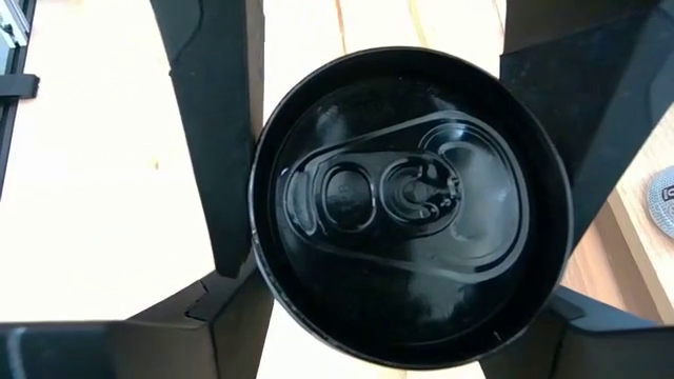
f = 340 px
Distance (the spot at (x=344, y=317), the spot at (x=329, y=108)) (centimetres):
4.0
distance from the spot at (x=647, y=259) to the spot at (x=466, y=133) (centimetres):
23.1
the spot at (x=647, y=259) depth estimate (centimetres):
21.2
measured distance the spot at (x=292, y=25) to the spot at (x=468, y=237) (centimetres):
34.8
